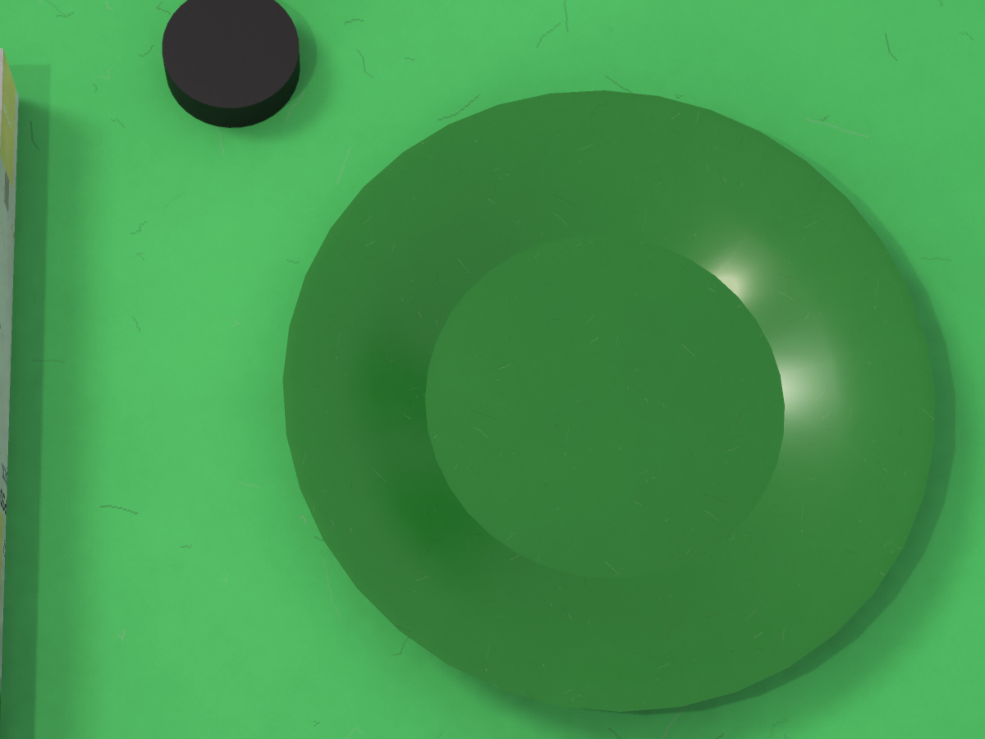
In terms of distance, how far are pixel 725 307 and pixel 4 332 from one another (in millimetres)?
190

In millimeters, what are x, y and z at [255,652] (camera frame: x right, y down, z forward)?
(-60, 71, 536)

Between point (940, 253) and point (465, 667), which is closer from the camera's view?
point (465, 667)

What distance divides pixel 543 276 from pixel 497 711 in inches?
4.62

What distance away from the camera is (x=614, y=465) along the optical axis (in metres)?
0.555

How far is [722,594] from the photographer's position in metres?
0.539

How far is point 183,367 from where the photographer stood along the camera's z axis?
56.0 cm

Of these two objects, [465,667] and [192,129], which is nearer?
[465,667]

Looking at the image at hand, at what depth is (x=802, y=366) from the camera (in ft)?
1.852

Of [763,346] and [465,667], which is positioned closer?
[465,667]

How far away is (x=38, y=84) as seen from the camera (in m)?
0.585

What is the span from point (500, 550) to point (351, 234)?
0.300 ft

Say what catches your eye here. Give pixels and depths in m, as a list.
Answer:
- cap (231, 60): 0.577 m

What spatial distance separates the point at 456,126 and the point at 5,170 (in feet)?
0.391

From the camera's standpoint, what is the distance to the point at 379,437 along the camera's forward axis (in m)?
0.546

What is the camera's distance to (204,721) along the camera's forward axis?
529 millimetres

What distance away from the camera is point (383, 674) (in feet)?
1.760

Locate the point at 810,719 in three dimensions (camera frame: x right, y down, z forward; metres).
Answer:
(0.081, 0.089, 0.540)
